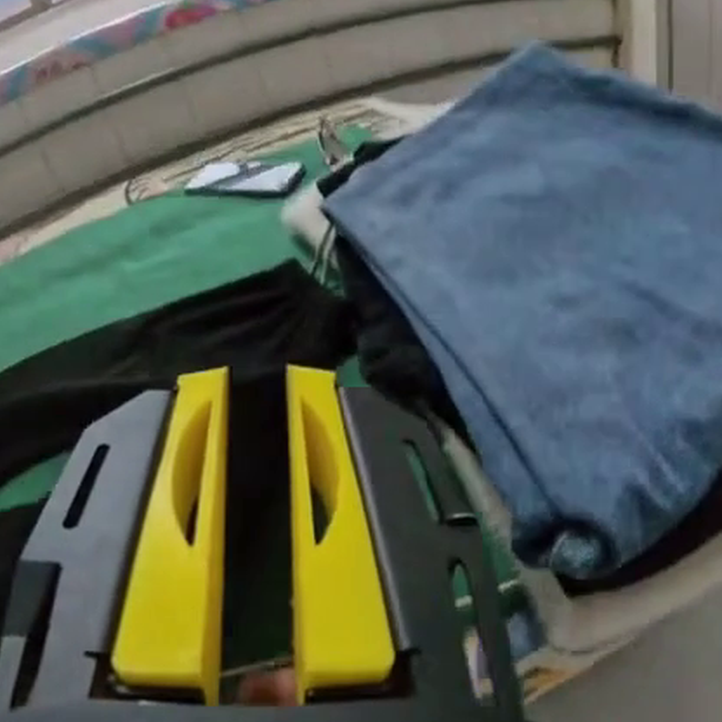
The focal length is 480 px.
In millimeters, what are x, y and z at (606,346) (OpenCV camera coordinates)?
(143, -9, 268)

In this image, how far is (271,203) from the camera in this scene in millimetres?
673

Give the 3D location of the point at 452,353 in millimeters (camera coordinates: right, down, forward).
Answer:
(57, -5, 300)

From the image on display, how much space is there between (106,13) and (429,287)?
3534mm

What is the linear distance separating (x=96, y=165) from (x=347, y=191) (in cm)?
125.9

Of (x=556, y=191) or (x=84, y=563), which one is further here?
(x=556, y=191)

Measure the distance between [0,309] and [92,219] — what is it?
297 mm

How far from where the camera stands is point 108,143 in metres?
1.287

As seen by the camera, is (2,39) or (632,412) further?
(2,39)

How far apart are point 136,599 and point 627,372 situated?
0.260m

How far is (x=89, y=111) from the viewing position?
1.206m

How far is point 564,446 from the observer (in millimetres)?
229

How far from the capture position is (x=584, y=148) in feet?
1.253

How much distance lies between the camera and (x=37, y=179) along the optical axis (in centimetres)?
123.8

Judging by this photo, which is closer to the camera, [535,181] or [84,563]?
[84,563]

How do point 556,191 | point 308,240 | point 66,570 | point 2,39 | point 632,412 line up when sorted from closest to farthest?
1. point 66,570
2. point 632,412
3. point 556,191
4. point 308,240
5. point 2,39

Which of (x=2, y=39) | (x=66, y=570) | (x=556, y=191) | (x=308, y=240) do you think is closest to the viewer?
(x=66, y=570)

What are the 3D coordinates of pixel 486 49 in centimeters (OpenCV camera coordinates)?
(52.0, -116.2, 163.1)

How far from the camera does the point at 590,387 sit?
0.815ft

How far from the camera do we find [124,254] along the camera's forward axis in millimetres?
641

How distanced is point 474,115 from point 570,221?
0.178m

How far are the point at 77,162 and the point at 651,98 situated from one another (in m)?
1.506

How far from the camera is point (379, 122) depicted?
87.4 cm
